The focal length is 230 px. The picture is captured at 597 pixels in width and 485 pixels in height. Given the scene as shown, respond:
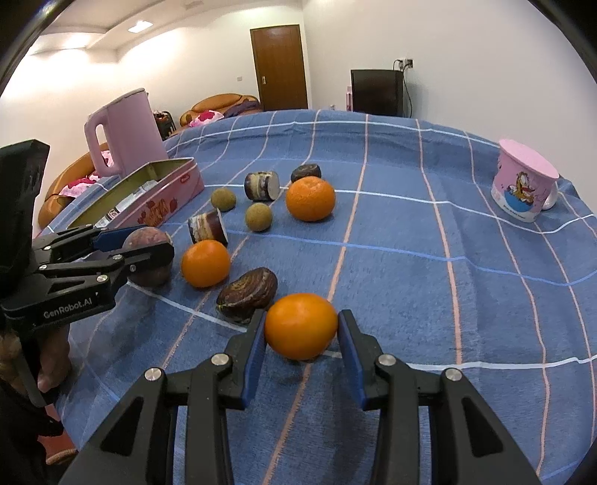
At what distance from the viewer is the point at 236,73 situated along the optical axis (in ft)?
9.787

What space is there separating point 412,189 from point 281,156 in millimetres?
214

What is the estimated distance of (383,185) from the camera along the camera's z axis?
0.843 ft

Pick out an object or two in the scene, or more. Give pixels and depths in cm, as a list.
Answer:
- purple fruit [147,239]: 14.8 cm
- pink kettle [123,134]: 33.2 cm
- small orange [300,327]: 10.1 cm

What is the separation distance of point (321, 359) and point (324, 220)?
0.132 m

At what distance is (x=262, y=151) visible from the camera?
1.219 feet

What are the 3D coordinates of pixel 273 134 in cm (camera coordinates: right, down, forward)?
(-5.1, -22.2, 37.1)

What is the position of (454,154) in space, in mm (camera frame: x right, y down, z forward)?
(239, -161, 273)

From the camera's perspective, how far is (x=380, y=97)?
4.367ft

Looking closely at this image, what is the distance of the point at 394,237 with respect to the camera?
0.186 metres

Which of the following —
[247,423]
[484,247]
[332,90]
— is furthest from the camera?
[332,90]

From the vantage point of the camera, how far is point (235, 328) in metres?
0.142

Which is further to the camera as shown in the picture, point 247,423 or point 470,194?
point 470,194

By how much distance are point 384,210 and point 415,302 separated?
11.1 centimetres

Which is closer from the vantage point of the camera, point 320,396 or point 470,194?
point 320,396

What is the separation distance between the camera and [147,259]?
0.427 ft

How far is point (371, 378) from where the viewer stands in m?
0.066

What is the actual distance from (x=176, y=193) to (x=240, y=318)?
8.42 inches
